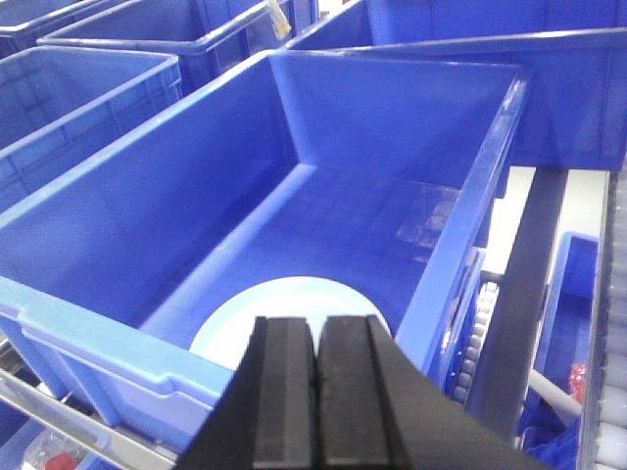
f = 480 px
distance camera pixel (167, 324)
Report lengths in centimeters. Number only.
49.7
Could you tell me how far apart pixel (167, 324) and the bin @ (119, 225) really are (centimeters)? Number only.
11.1
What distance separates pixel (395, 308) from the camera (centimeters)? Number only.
49.6
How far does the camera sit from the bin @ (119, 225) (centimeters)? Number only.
47.7
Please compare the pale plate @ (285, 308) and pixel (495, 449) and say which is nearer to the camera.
pixel (495, 449)
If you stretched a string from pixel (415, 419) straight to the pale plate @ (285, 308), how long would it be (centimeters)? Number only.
41.4
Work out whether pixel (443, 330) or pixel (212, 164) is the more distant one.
pixel (212, 164)
